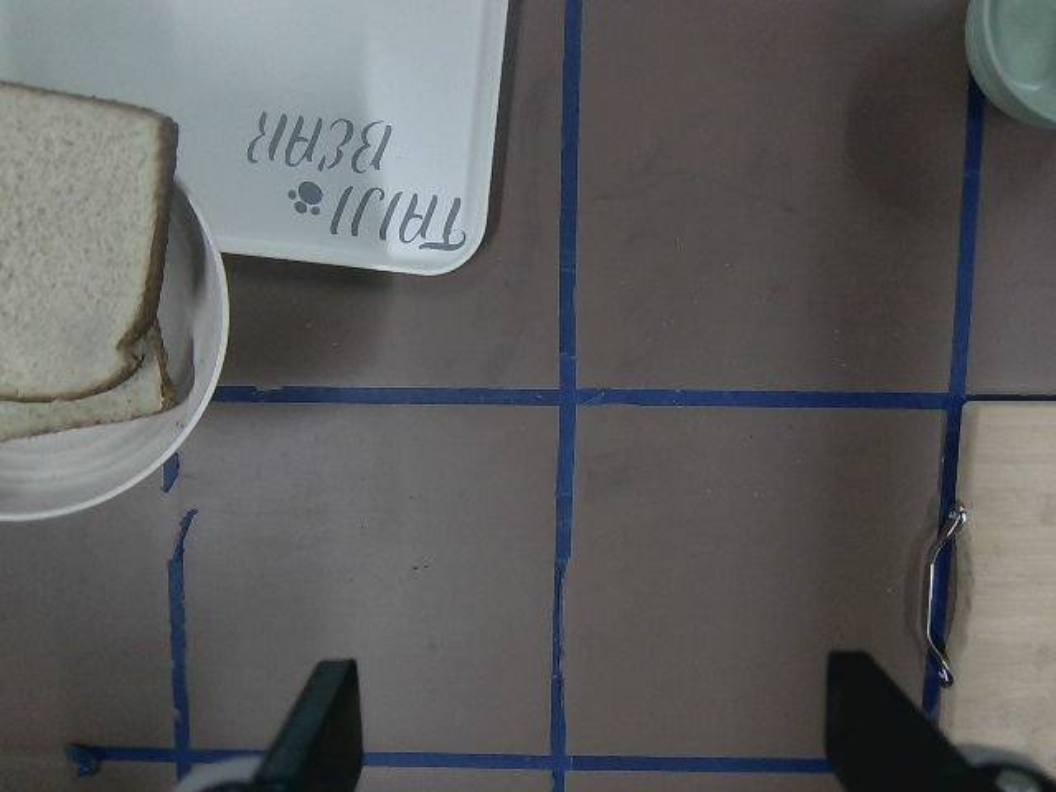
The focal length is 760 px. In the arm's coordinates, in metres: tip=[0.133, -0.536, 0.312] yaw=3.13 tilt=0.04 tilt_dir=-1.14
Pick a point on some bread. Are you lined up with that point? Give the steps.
Bread: at (86, 164)
Spot straight below the gripper: (561, 460)
Gap right in the picture ≈ -0.190 m
Gap up in the picture ≈ 0.147 m
Picture right, in the arm's axes = (cos(yaw), sin(yaw)) = (cos(3.13), sin(3.13)) = (-1.000, 0.012)
Picture up, in the arm's axes = (-sin(yaw), cos(yaw)) = (-0.012, -1.000)
Move = gap right × picture right + gap up × picture up = -0.190 × (-1.000, 0.012) + 0.147 × (-0.012, -1.000) = (0.188, -0.149) m
Target = tip + move = (0.133, -0.536) + (0.188, -0.149) = (0.321, -0.685) m
Length of the move = √(0.188² + (-0.149)²) = 0.240 m
Lined up (within 0.02 m)? 0.240 ≥ 0.02, so no
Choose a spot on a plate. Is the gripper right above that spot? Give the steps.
Plate: at (56, 474)
Spot straight below the gripper: (561, 460)
Gap right in the picture ≈ -0.236 m
Gap up in the picture ≈ 0.016 m
Picture right, in the arm's axes = (cos(yaw), sin(yaw)) = (cos(3.13), sin(3.13)) = (-1.000, 0.012)
Picture up, in the arm's axes = (-sin(yaw), cos(yaw)) = (-0.012, -1.000)
Move = gap right × picture right + gap up × picture up = -0.236 × (-1.000, 0.012) + 0.016 × (-0.012, -1.000) = (0.236, -0.019) m
Target = tip + move = (0.133, -0.536) + (0.236, -0.019) = (0.369, -0.555) m
Length of the move = √(0.236² + (-0.019)²) = 0.237 m
Lined up (within 0.02 m)? 0.237 ≥ 0.02, so no
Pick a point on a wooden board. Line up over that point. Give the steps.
Wooden board: at (999, 702)
Spot straight below the gripper: (561, 460)
Gap right in the picture ≈ 0.271 m
Gap up in the picture ≈ -0.158 m
Picture right, in the arm's axes = (cos(yaw), sin(yaw)) = (cos(3.13), sin(3.13)) = (-1.000, 0.012)
Picture up, in the arm's axes = (-sin(yaw), cos(yaw)) = (-0.012, -1.000)
Move = gap right × picture right + gap up × picture up = 0.271 × (-1.000, 0.012) + (-0.158) × (-0.012, -1.000) = (-0.269, 0.161) m
Target = tip + move = (0.133, -0.536) + (-0.269, 0.161) = (-0.136, -0.375) m
Length of the move = √((-0.269)² + 0.161²) = 0.313 m
Lined up to begin with (within 0.02 m)? 0.313 ≥ 0.02, so no
